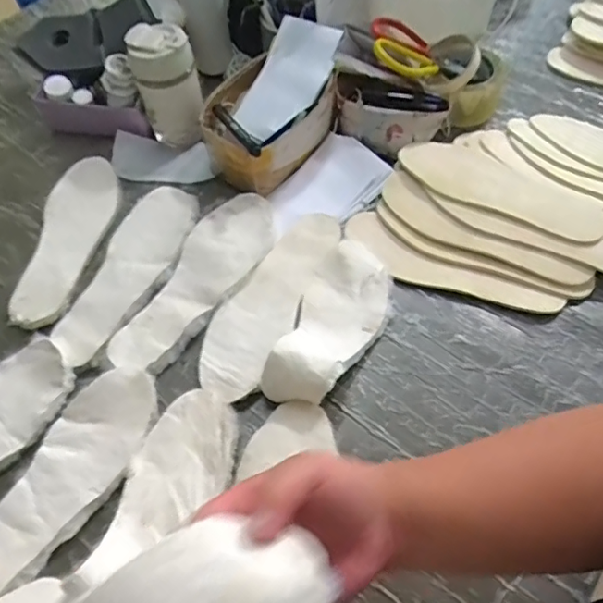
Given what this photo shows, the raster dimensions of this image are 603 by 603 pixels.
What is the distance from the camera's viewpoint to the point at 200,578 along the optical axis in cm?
24.1

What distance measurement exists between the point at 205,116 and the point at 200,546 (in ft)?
2.017

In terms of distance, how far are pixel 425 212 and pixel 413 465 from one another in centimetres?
43.5

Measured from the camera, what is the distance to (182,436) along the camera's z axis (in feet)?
1.854

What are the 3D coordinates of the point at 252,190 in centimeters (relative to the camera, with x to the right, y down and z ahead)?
(-6.4, -14.8, 73.1)

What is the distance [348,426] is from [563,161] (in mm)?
452

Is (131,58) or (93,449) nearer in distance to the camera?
(93,449)

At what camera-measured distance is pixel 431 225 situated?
684 mm

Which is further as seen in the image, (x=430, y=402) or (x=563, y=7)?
(x=563, y=7)

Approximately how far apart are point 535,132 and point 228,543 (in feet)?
2.249

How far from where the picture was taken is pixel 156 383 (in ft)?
2.029

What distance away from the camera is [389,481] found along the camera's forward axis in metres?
0.313

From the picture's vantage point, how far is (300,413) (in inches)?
22.56

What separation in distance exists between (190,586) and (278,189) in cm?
59.8

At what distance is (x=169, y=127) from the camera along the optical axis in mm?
776

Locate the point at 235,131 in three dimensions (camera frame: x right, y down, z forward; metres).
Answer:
(-0.083, -0.212, 0.691)

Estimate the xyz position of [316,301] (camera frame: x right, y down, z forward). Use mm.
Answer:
(18, -1, 645)

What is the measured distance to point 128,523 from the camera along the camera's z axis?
51.8 centimetres

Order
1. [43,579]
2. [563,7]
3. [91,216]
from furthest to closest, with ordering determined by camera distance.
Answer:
[563,7] → [91,216] → [43,579]

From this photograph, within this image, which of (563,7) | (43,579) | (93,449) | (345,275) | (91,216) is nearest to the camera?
(43,579)

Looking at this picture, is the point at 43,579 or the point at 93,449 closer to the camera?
the point at 43,579

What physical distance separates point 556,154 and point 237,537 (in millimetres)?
664

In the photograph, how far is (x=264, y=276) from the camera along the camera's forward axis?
0.667 m
